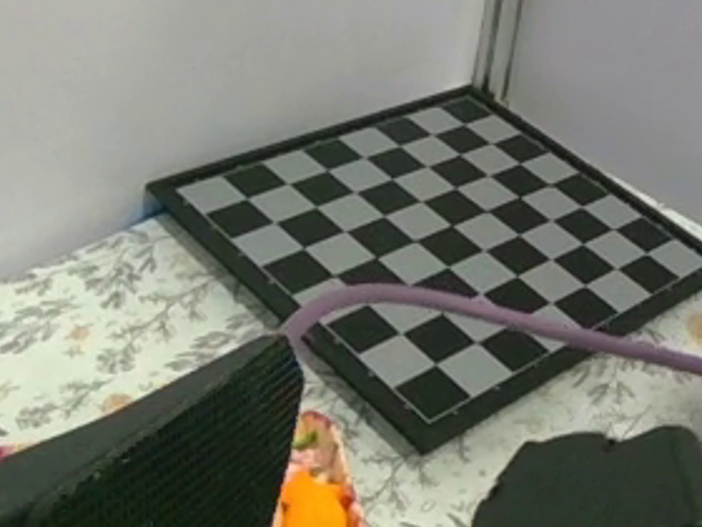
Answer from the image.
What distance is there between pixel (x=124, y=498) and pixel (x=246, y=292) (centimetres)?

approximately 68.5 centimetres

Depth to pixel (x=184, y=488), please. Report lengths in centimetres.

approximately 11.8 centimetres

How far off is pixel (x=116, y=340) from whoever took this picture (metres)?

approximately 0.745 metres

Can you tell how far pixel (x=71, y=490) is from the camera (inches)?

approximately 3.9 inches

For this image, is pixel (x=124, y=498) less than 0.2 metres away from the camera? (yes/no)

yes

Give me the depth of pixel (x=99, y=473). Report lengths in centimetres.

approximately 10.3 centimetres

